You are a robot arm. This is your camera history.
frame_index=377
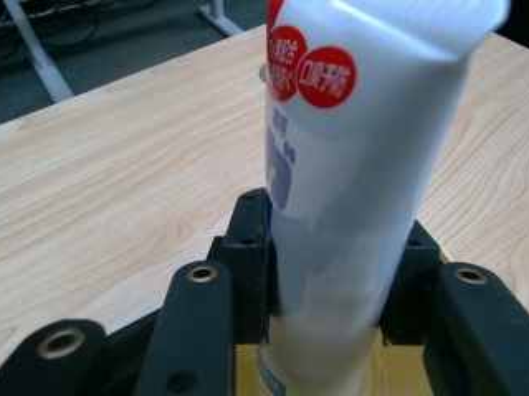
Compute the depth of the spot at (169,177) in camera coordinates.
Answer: Looks like 26.6 centimeters.
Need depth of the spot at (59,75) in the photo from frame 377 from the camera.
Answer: It's about 129.8 centimeters away.
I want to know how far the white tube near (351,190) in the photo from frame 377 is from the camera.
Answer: I'd say 5.7 centimeters.
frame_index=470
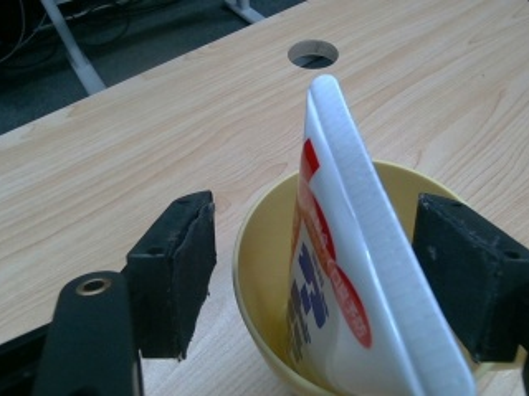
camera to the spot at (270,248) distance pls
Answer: Approximately 14.4 centimeters.
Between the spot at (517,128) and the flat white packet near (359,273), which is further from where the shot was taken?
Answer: That would be the spot at (517,128).
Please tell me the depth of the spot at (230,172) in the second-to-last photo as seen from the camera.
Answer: It's roughly 27.0 centimeters from the lens.
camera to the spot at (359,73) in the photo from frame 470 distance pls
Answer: Around 32.8 centimeters.
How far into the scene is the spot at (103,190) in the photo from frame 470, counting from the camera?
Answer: 26.6 centimeters.
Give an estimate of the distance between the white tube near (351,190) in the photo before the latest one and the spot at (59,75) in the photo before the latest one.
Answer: Somewhere around 151.1 centimeters.
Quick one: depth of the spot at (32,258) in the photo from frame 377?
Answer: Close to 22.6 centimeters.
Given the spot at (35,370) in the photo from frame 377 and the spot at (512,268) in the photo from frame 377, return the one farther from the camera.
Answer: The farther one is the spot at (512,268) in the photo from frame 377.
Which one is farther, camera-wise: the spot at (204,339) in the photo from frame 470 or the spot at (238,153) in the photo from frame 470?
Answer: The spot at (238,153) in the photo from frame 470 is the farther one.
